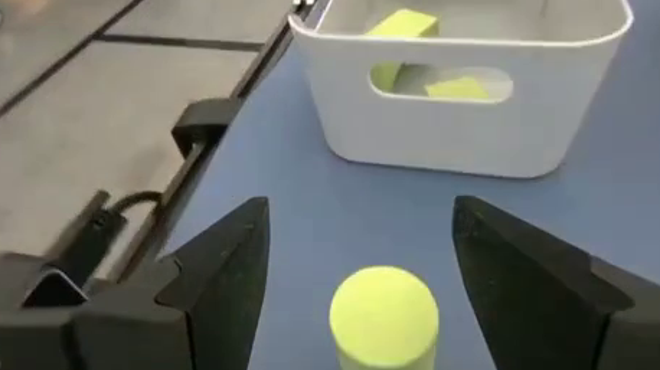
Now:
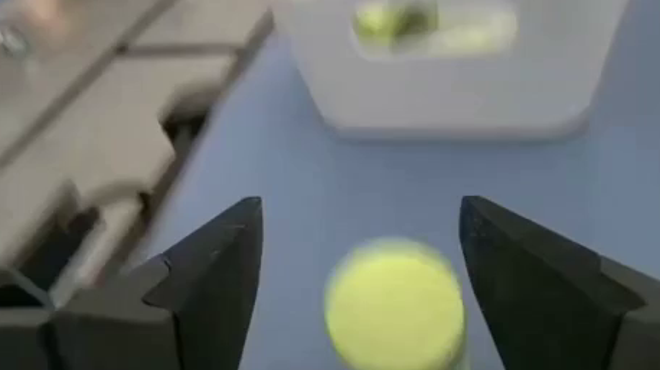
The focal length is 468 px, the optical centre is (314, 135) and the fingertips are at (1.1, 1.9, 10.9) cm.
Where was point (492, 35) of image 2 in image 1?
[490, 92]
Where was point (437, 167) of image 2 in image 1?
[429, 198]
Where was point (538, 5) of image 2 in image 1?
[531, 73]
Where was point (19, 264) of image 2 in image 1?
[55, 257]
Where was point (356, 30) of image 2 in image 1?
[370, 72]
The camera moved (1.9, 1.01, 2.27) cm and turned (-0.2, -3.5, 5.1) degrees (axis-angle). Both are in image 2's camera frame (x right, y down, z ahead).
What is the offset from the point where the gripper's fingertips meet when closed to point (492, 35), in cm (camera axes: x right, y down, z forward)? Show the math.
In image 1: (490, 92)
Lens distortion: small
Without the rotation = (490, 92) rotated by (0.2, 3.5, -5.1) degrees = (519, 72)
Shift in y = 72 − 35 = 37 px
Pixels from centre = 72 − 135 = -63 px
Depth = (focal length × move down − pixels from centre × move ahead) / shift = (468 × 1.01 − (-63) × 2.27) / 37 = (472.68 − (-143.01)) / 37 = 615.69 / 37 = 16.6 cm
Right of the camera = (x − centre x) × depth / focal length = (492 − 314) × 16.6 / 468 = 6.3 cm
Down from the camera = (y − centre y) × depth / focal length = (35 − 135) × 16.6 / 468 = -3.5 cm
Offset = (right, down, depth) − fingertips = (6.3, -3.5, 16.6) − (1.1, 1.9, 10.9) = (5.2, -5.4, 5.7) cm
Between the fingers? no
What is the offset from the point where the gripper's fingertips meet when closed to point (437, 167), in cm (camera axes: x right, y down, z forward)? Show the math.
In image 1: (429, 198)
Lens distortion: small
Without the rotation = (429, 198) rotated by (0.2, 3.5, -5.1) degrees = (465, 185)
Shift in x = 465 − 437 = 28 px
Pixels from centre = 465 − 314 = 151 px
Depth = (focal length × move right − pixels from centre × move ahead) / shift = (468 × 1.9 − 151 × 2.27) / 28 = (889.2 − 342.77) / 28 = 546.43 / 28 = 19.5 cm
Right of the camera = (x − centre x) × depth / focal length = (437 − 314) × 19.5 / 468 = 5.1 cm
Down from the camera = (y − centre y) × depth / focal length = (167 − 135) × 19.5 / 468 = 1.3 cm
Offset = (right, down, depth) − fingertips = (5.1, 1.3, 19.5) − (1.1, 1.9, 10.9) = (4.0, -0.6, 8.6) cm
Between the fingers? no
